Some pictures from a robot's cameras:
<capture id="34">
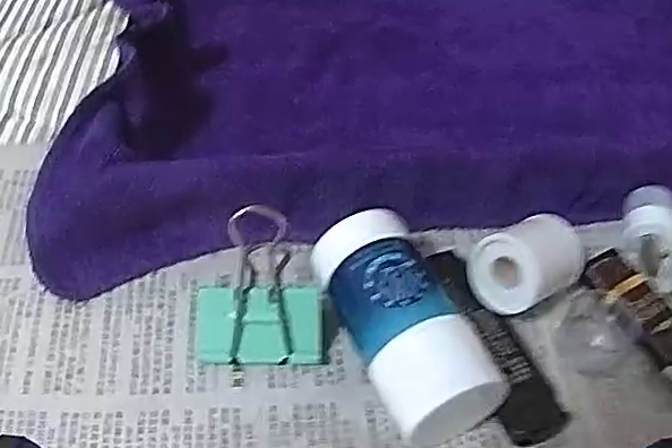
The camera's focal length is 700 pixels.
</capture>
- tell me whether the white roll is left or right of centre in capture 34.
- Right.
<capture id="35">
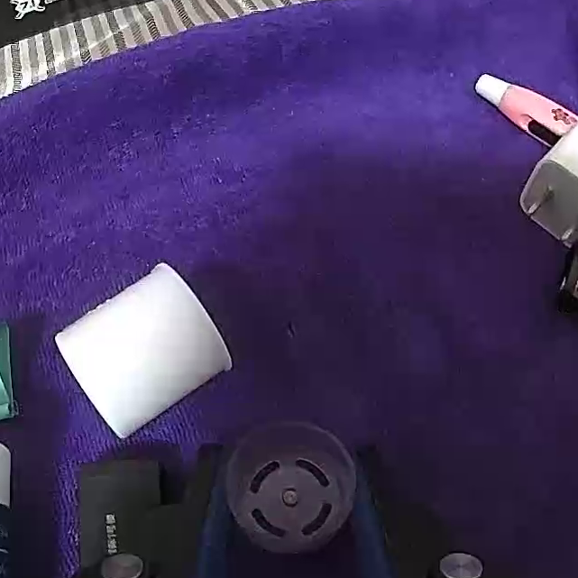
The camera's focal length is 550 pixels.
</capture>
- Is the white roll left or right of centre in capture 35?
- Left.
